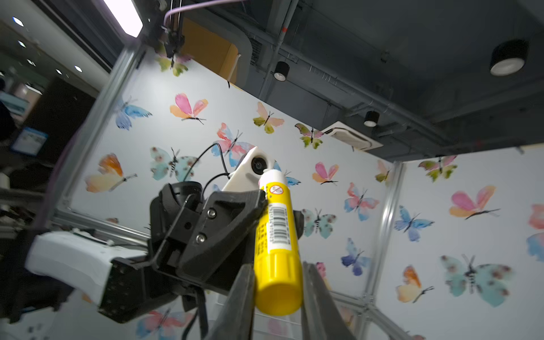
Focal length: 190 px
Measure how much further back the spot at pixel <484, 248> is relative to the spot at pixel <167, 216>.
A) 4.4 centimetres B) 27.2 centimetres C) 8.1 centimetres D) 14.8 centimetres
B) 27.2 centimetres

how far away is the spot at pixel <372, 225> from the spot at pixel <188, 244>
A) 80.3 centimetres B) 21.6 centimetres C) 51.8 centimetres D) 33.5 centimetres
A) 80.3 centimetres

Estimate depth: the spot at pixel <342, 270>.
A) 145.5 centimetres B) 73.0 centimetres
B) 73.0 centimetres

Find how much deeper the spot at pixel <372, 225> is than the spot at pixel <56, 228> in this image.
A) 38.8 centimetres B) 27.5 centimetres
B) 27.5 centimetres

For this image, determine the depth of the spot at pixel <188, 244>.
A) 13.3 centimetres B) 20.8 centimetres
A) 13.3 centimetres

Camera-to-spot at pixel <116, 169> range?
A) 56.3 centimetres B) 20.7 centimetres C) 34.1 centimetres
A) 56.3 centimetres

